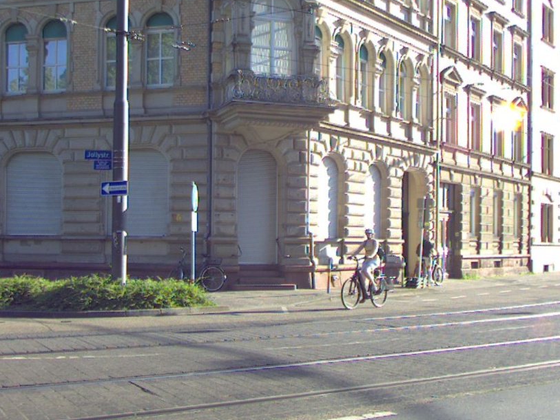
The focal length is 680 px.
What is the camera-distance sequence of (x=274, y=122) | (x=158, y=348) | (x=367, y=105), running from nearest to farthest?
(x=158, y=348) < (x=274, y=122) < (x=367, y=105)

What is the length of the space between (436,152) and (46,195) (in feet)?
52.4

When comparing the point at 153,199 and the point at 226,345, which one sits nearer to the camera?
the point at 226,345

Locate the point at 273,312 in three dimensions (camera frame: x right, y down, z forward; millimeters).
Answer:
(-177, 2157, 14905)

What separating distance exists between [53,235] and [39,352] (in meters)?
11.8

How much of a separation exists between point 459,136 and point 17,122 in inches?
747

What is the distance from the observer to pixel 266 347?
9.72 metres

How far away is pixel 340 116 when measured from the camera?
76.6 ft

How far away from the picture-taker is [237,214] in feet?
67.2

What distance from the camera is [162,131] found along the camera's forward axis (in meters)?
20.0

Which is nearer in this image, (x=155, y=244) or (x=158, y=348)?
(x=158, y=348)

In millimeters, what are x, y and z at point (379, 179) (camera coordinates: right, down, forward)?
(3487, -1048, 25283)

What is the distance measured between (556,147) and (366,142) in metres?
21.6

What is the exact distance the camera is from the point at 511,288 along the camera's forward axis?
24.9 meters

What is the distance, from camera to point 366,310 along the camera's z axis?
51.2 feet

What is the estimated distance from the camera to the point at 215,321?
508 inches

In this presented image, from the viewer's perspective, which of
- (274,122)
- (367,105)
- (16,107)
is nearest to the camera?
(274,122)

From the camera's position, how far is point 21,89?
67.1 ft

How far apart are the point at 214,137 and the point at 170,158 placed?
143cm

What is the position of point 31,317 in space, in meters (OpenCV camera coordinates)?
(-5.12, 2.11, 13.37)

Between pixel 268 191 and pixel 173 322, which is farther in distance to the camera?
pixel 268 191

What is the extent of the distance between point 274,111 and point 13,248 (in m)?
9.13

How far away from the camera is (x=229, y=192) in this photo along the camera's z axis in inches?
782
